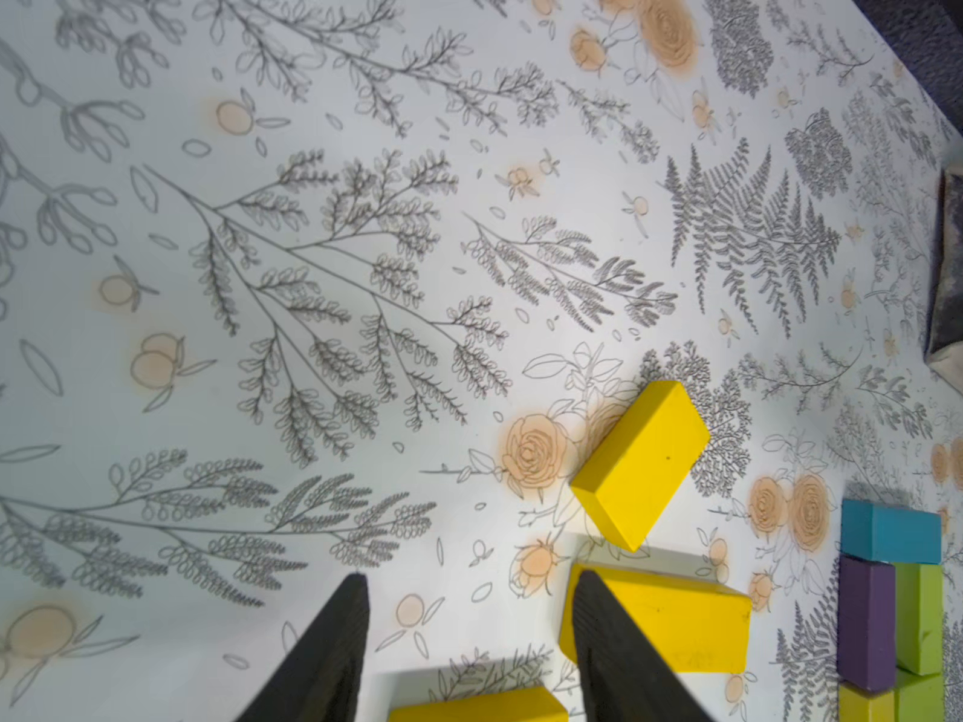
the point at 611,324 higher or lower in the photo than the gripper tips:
Higher
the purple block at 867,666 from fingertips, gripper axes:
21.8 cm right, 14.9 cm down and 6.3 cm forward
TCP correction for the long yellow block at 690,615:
9.1 cm right and 7.2 cm down
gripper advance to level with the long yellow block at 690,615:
4.1 cm
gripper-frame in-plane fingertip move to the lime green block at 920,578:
28.1 cm right and 13.7 cm down
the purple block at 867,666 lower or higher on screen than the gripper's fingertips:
Lower
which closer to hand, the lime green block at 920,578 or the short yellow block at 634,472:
The short yellow block
